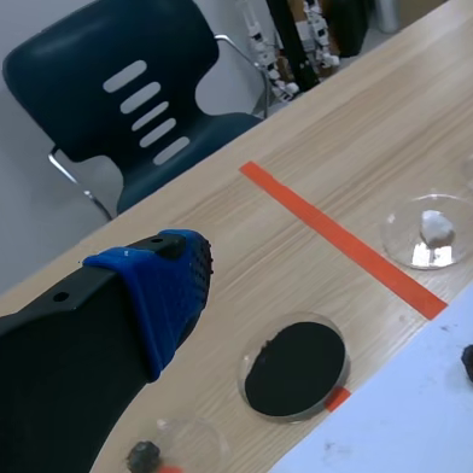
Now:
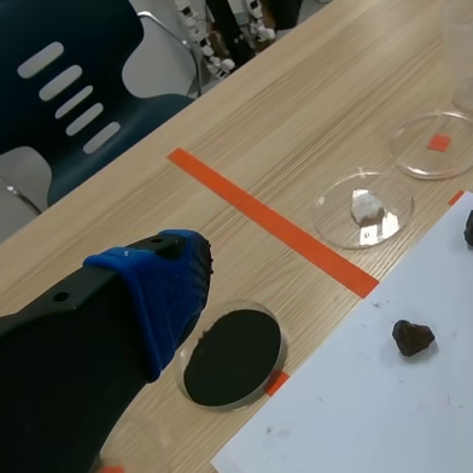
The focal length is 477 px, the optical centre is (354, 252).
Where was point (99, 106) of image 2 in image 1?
[172, 121]
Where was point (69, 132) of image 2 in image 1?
[142, 143]
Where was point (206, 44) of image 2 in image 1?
[274, 68]
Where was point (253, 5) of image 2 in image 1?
[321, 33]
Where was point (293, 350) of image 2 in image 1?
[356, 367]
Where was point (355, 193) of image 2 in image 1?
[425, 214]
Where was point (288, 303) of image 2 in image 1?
[354, 319]
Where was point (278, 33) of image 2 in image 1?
[342, 60]
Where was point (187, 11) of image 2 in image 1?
[258, 37]
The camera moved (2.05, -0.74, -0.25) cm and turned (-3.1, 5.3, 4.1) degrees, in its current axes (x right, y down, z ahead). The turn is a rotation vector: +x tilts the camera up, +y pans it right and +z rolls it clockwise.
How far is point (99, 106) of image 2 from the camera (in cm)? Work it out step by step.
In image 1: (172, 121)
Lens distortion: small
Without the rotation = (172, 121) rotated by (3.1, -5.3, -4.1) degrees = (105, 102)
Parallax in x = 105 - 99 = 6 px, too small to triangulate
Depth ≈ 112.9 cm
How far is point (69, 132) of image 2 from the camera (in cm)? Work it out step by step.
In image 1: (142, 143)
Lens distortion: small
Without the rotation = (142, 143) rotated by (3.1, -5.3, -4.1) degrees = (75, 128)
Parallax in x = 75 - 69 = 6 px, too small to triangulate
Depth ≈ 108.7 cm
